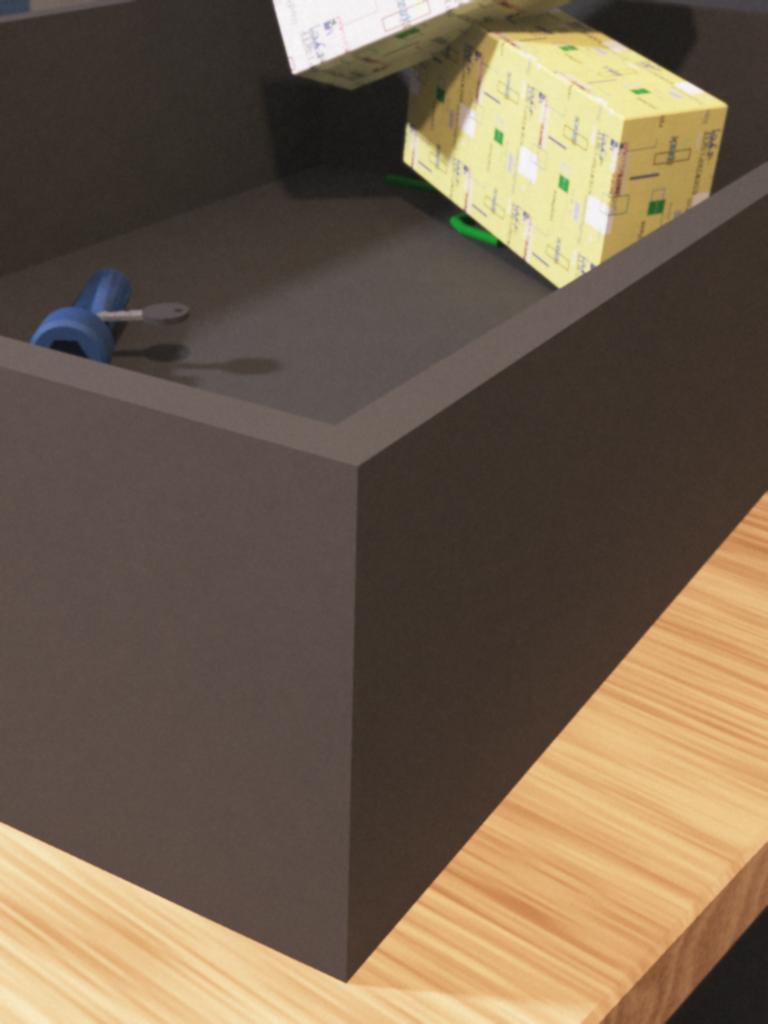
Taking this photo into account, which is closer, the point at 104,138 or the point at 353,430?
the point at 353,430

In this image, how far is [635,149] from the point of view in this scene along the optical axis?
0.65 metres

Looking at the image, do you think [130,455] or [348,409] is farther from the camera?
[348,409]

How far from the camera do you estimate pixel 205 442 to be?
0.27m

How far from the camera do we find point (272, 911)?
31.2cm

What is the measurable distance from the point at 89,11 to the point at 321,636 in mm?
536

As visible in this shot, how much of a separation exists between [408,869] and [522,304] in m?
0.42

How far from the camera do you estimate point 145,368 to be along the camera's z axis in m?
0.61

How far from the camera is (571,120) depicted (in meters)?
0.67

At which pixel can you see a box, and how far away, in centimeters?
[560, 139], 67.9 centimeters

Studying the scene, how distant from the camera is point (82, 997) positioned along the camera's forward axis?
30.3 centimetres

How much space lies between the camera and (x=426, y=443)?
0.906 ft

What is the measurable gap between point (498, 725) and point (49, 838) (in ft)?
0.36

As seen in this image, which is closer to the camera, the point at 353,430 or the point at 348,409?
the point at 353,430

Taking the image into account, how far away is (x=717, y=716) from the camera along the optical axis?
0.40m

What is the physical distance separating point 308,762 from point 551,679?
10.3 cm

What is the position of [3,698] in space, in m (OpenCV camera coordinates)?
(-0.086, 0.042, 0.333)

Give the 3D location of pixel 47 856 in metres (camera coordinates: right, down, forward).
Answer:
(-0.078, 0.080, 0.342)
